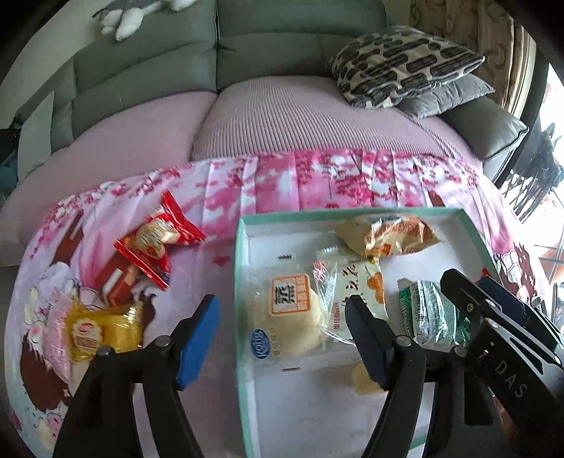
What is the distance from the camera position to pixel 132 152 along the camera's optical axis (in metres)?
0.376

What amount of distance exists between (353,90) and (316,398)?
573 mm

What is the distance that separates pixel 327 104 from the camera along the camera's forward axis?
0.414 metres

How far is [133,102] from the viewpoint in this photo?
57.9 cm

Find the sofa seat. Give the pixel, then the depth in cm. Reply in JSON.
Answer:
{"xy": [300, 116], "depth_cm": 38.7}

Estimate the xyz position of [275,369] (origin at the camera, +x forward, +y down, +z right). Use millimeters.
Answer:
(154, 102, -5)

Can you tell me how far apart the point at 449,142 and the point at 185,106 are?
0.772m

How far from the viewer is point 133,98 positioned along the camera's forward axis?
22.40 inches

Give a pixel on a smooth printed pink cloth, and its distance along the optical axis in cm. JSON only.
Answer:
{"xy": [282, 179], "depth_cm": 27.2}

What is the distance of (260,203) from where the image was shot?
0.251 m

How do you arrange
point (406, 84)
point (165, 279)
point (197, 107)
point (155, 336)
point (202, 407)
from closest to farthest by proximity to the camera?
point (202, 407) < point (155, 336) < point (165, 279) < point (406, 84) < point (197, 107)

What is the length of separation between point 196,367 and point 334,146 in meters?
0.362

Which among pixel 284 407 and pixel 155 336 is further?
pixel 155 336

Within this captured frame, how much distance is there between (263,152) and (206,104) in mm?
468

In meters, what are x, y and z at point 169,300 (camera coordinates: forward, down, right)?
(0.187, 0.057, -0.109)

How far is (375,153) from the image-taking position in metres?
0.325

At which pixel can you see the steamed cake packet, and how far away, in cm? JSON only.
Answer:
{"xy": [285, 317], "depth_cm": 13.0}

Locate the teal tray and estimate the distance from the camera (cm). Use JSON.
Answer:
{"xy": [240, 281], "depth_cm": 17.5}

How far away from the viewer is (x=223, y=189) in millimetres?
270

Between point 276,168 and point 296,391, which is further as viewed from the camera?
point 276,168

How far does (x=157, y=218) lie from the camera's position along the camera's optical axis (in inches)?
7.19

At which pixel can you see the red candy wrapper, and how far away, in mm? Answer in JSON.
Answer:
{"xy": [159, 239], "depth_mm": 177}
